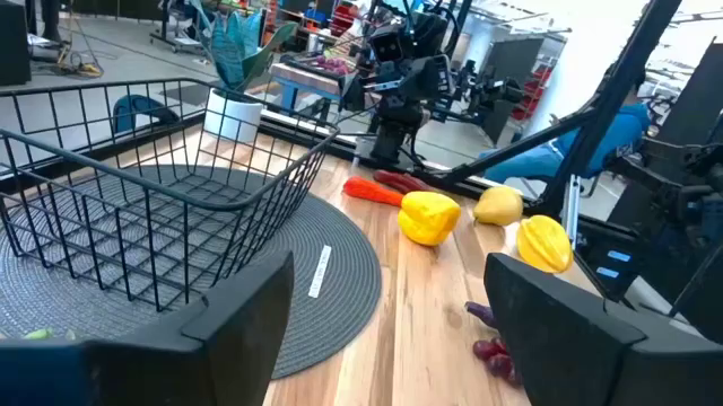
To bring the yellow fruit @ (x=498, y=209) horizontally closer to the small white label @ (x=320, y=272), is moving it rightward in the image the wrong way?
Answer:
yes
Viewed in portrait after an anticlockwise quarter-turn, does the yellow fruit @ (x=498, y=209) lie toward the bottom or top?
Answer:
top
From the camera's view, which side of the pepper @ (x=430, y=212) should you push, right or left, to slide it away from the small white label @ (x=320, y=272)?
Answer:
left
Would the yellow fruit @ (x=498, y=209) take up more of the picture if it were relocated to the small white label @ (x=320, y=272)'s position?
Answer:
yes
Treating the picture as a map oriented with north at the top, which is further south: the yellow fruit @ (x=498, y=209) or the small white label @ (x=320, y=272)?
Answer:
the small white label
